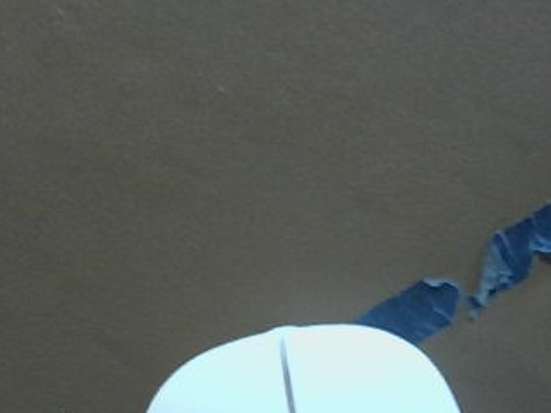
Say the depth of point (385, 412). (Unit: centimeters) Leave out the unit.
12.5

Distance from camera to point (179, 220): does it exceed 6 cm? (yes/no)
yes

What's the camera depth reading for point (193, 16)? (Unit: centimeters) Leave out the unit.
14.1

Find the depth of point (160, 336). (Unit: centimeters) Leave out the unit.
14.4

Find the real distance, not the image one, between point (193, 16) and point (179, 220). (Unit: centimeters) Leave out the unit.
3.6

